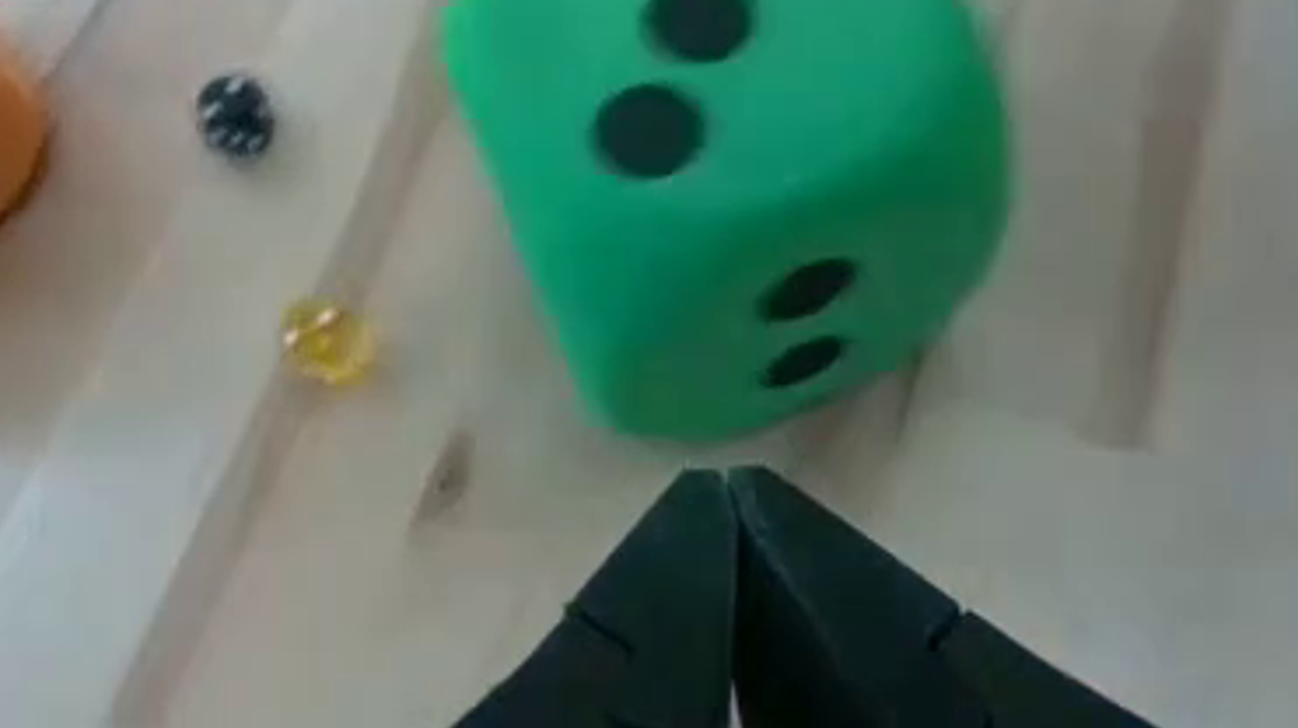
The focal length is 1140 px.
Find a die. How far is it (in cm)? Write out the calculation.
Location: (722, 57)
Edge pixels: (508, 222), (975, 16)
Size in pixels = sqrt((975 - 508)**2 + (222 - 16)**2) = 510 px
Real size ~ 7.6 cm
Distance = focal length * real size / size in pixels = 1140 * 7.6 / 510 = 17.0 cm
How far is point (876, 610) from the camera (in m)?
0.075
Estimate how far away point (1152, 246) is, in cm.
23.0
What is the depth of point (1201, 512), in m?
0.206
